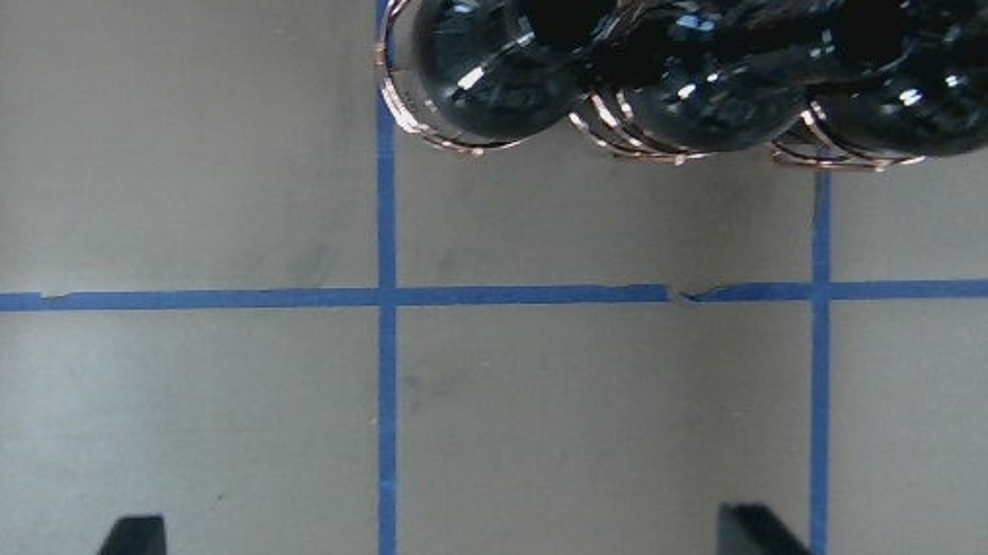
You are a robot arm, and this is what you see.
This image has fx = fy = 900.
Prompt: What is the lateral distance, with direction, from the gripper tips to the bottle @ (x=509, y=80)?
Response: right 3.6 centimetres

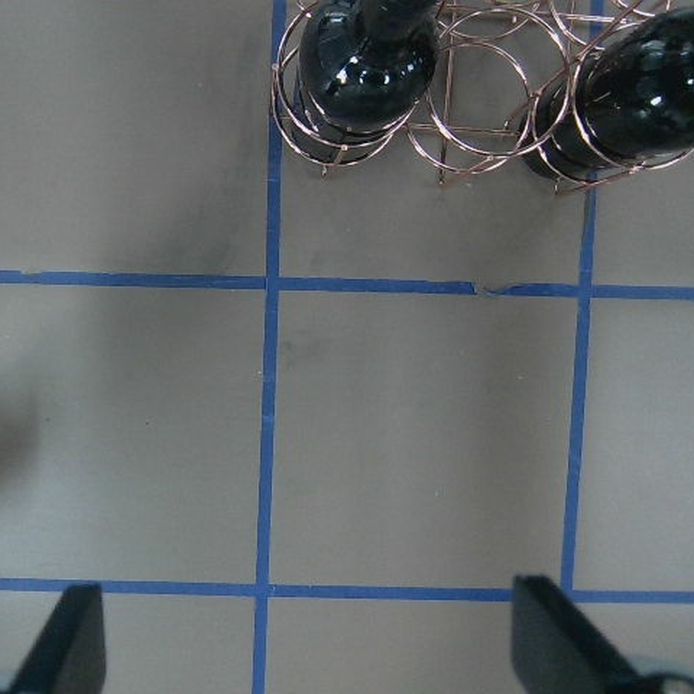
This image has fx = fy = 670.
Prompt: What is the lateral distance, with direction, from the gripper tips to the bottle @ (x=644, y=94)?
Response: right 18.7 centimetres

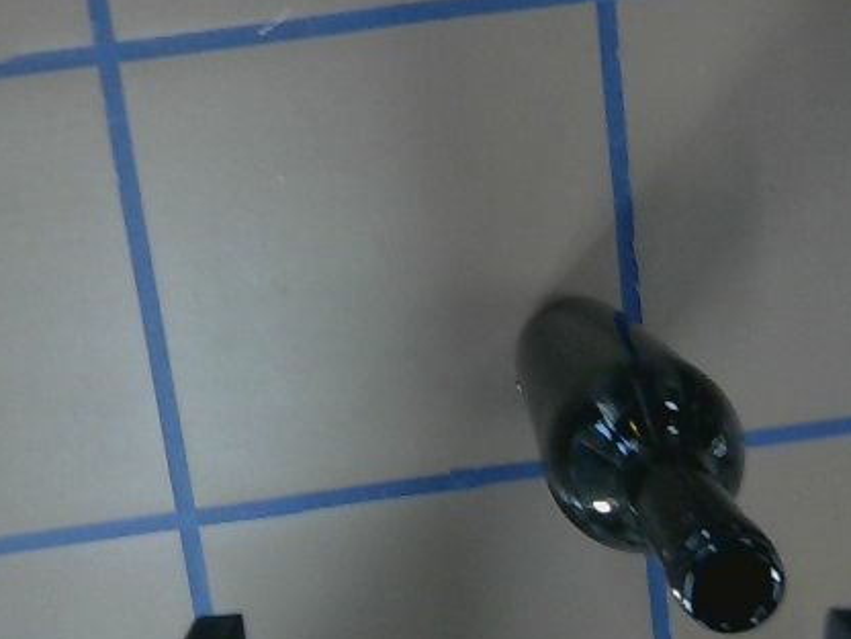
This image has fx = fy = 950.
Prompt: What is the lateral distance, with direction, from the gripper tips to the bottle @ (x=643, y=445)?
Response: right 4.9 centimetres

